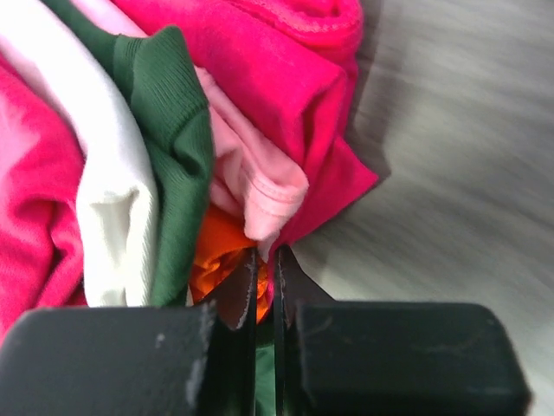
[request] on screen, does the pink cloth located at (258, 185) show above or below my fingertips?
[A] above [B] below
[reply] A
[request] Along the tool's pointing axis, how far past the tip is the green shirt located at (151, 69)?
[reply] 6 millimeters
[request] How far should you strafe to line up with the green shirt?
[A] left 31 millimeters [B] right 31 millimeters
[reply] A
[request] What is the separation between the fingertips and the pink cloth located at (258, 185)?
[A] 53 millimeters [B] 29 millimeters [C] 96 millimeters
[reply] A
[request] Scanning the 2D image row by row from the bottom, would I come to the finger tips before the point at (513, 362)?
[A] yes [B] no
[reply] B
